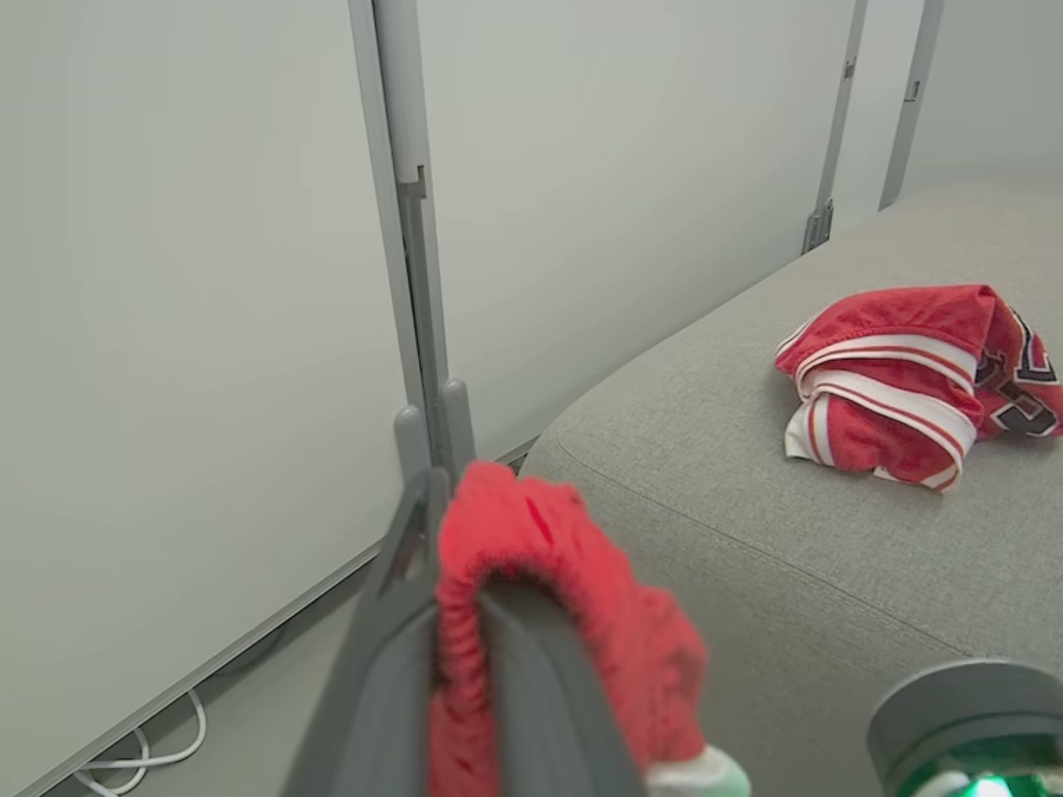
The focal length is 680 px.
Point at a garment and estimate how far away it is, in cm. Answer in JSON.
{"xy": [915, 364], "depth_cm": 41.2}
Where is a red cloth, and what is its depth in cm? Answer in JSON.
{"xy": [515, 534], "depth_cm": 8.2}
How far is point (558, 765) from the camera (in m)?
0.061
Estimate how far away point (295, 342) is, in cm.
65.6
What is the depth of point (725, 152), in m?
1.085
